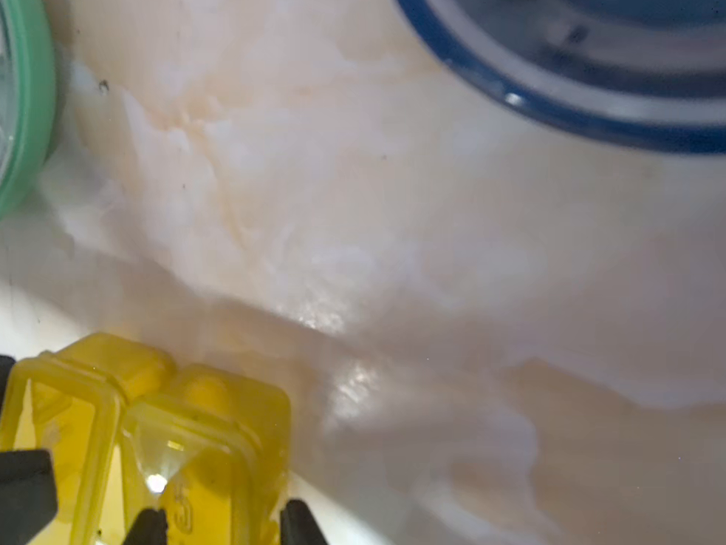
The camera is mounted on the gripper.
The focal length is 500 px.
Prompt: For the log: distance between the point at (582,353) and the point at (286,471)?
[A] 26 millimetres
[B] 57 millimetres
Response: [B] 57 millimetres

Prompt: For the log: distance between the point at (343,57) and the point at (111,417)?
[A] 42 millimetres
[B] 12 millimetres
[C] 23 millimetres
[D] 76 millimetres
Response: [D] 76 millimetres

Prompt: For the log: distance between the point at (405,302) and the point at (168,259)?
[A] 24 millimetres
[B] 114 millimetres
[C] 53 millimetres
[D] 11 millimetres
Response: [C] 53 millimetres

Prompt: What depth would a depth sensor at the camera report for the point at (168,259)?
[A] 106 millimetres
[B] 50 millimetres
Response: [A] 106 millimetres

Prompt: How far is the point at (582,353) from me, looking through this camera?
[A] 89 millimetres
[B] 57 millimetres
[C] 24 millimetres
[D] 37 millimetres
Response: [A] 89 millimetres

